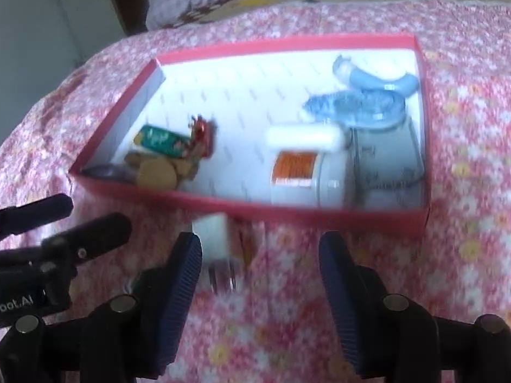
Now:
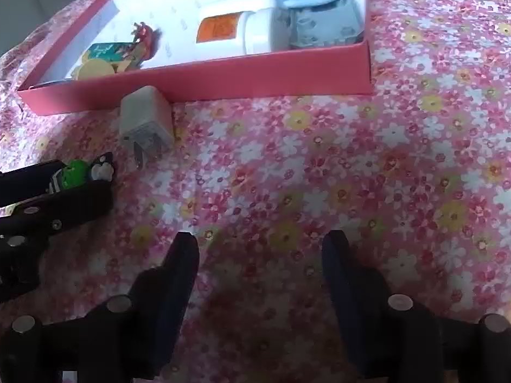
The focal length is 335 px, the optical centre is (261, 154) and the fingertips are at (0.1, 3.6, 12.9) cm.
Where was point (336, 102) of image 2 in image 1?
[392, 243]
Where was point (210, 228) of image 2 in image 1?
[282, 352]
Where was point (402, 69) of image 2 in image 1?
[451, 210]
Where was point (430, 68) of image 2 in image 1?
[474, 209]
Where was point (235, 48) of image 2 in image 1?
[309, 193]
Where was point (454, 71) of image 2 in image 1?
[494, 213]
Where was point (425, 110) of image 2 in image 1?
[465, 258]
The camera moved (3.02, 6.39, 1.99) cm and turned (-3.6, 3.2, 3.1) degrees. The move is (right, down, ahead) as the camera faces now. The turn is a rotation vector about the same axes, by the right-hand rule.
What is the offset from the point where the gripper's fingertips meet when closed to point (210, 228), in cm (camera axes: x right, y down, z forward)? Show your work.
Match in image 1: (282, 352)
Lens distortion: too large to triangulate
Depth by eye ≈ 14.3 cm
Right of the camera = (x - centre x) · depth / focal length = (210 - 261) · 14.3 / 335 = -2.2 cm
Down from the camera = (y - centre y) · depth / focal length = (228 - 154) · 14.3 / 335 = 3.2 cm
From the fingertips = (right, down, depth) - fingertips = (-2.2, 3.2, 14.3) - (0.1, 3.6, 12.9) = (-2.3, -0.4, 1.4) cm
If I closed now, would that point be between the fingertips? maybe
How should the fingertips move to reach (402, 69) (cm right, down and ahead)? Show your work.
Match in image 1: (451, 210)
Lens distortion: too large to triangulate
Depth by eye ≈ 16.9 cm
Right of the camera ≈ 7.8 cm
Down from the camera ≈ -4.7 cm
From the fingertips = (right, down, depth) - fingertips = (7.8, -4.7, 16.9) - (0.1, 3.6, 12.9) = (7.7, -8.3, 4.0) cm
If I closed now, would that point be between the fingertips? no
